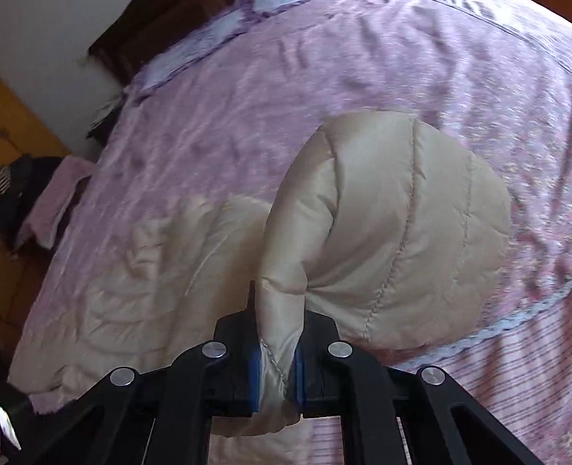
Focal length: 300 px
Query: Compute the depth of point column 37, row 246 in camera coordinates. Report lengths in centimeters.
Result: 152.8 cm, roughly.
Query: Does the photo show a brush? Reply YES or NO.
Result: NO
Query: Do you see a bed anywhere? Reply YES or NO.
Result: YES
